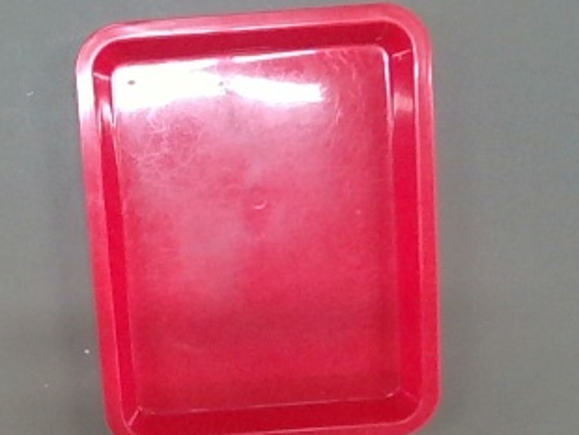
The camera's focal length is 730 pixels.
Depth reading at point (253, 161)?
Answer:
578 millimetres
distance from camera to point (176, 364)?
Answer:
579 millimetres
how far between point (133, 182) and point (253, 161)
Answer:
96 millimetres
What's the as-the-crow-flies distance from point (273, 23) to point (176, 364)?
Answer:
276 millimetres
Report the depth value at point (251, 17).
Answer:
547 millimetres
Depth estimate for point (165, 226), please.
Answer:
570 millimetres
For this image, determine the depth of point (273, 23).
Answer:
548 millimetres
